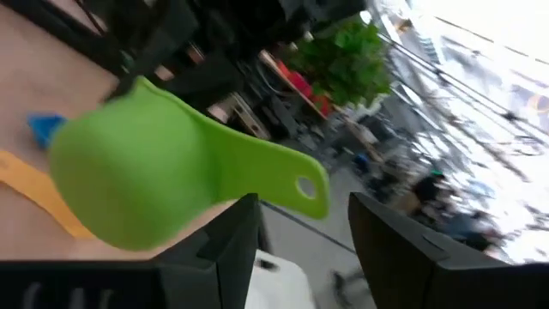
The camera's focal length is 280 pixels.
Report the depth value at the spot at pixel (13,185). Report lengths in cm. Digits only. 27.5
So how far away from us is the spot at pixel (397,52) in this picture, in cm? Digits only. 448.7
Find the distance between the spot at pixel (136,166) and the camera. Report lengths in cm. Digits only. 11.9
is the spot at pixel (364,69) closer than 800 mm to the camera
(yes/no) yes
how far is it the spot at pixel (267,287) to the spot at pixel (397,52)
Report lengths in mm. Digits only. 4897
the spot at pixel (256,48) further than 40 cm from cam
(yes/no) no
